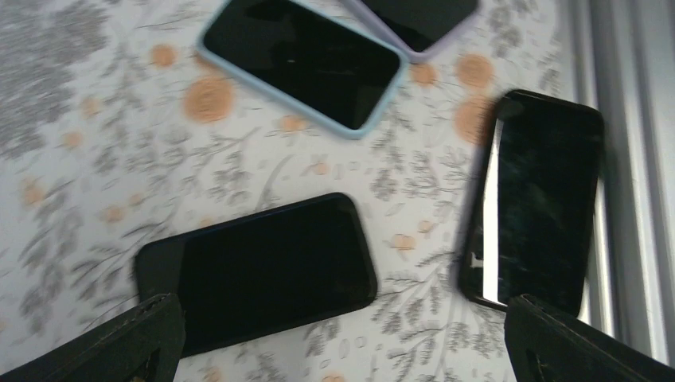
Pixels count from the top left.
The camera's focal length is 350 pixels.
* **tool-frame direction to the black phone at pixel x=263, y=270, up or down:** Down
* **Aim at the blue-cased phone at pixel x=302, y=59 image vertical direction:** Up
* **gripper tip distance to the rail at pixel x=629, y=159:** 25 centimetres
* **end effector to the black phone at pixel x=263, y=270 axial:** 11 centimetres
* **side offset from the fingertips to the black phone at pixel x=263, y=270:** 5 centimetres to the left
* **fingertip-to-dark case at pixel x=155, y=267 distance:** 18 centimetres
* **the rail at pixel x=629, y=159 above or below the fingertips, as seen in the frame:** Above
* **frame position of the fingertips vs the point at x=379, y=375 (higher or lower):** Higher
